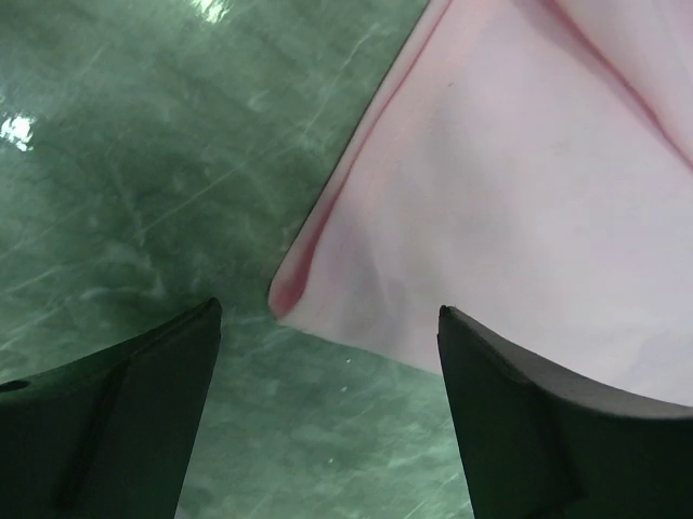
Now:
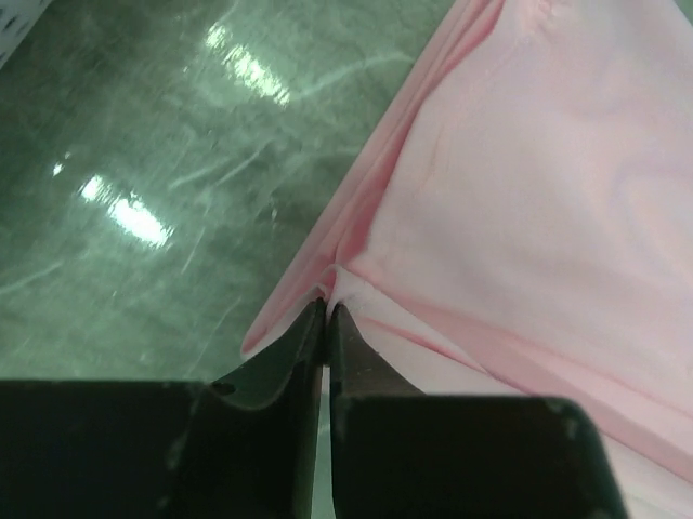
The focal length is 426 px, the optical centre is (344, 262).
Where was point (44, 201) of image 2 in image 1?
out of view
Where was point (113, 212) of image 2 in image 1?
out of view
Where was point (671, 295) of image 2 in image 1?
out of view
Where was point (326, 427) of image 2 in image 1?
on the gripper
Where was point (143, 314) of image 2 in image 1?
[257, 30]
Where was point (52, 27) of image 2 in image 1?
out of view
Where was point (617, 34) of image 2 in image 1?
out of view
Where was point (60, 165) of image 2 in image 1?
out of view
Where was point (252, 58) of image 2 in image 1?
out of view
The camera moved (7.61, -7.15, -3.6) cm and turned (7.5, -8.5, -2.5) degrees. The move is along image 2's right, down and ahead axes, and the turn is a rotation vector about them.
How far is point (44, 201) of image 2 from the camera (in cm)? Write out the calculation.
Same point in image 1: out of view, so can't triangulate
Depth by eye ≈ 14.8 cm
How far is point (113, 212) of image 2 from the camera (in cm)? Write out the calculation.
Same point in image 1: out of view, so can't triangulate
Depth by eye ≈ 15.4 cm
